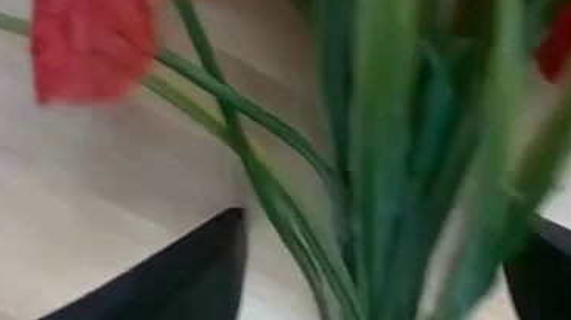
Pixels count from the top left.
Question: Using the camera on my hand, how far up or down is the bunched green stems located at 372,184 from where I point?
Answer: Just 0.9 inches up.

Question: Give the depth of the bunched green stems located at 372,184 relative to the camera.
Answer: Maybe 3.2 inches.

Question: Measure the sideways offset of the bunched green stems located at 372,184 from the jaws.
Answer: For the bunched green stems located at 372,184: 0.2 inches left.

